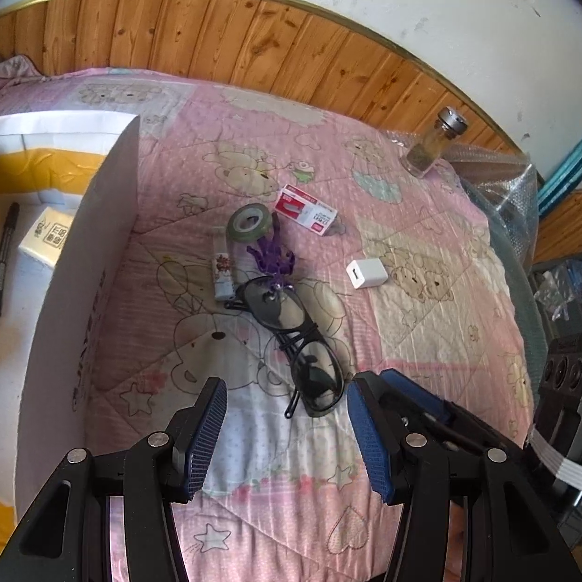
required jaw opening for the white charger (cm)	3.4
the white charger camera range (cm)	31.9
